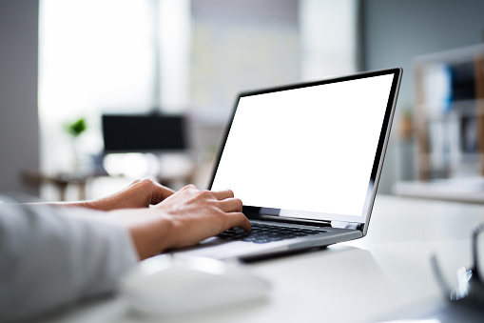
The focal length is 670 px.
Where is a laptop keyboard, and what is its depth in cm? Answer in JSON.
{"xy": [266, 233], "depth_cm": 83.1}
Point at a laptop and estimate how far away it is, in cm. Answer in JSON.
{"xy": [303, 163], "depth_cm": 93.2}
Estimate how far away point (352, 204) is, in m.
0.846
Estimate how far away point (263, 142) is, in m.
1.007
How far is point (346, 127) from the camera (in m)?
0.903
